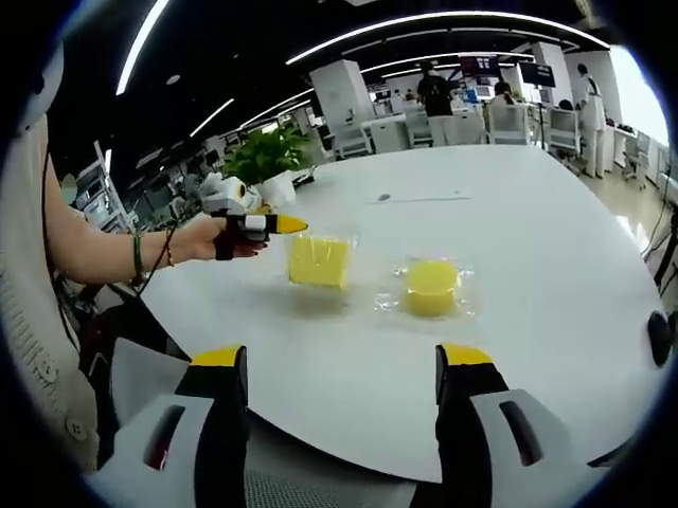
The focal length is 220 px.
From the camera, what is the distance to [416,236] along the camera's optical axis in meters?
0.438

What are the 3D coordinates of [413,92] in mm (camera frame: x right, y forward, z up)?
(2056, 4916, 4474)

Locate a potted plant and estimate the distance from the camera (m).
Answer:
[265, 159], 0.701 m

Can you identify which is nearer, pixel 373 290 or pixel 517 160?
pixel 373 290

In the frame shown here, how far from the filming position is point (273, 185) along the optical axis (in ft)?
2.655

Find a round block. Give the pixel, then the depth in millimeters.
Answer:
(433,287), 275 millimeters

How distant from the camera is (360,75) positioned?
4.743 metres

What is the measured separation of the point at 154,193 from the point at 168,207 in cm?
62.1

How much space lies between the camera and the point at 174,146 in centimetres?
430.9

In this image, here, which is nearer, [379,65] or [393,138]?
[393,138]

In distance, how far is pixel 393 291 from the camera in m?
0.343

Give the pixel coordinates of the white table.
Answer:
[551,212]

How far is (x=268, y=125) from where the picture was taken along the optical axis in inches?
200.25

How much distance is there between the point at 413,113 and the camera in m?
2.669

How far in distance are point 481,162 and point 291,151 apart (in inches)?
28.69

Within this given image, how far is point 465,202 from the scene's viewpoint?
0.481m

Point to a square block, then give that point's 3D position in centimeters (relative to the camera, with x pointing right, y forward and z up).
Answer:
(319,260), at (-3.4, 35.4, -1.6)

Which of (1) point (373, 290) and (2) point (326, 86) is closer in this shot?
(1) point (373, 290)

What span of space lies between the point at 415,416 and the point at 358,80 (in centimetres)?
652.0

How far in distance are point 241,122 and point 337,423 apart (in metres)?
6.452

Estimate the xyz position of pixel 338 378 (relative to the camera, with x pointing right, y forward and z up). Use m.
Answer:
(-0.003, 0.252, -0.163)
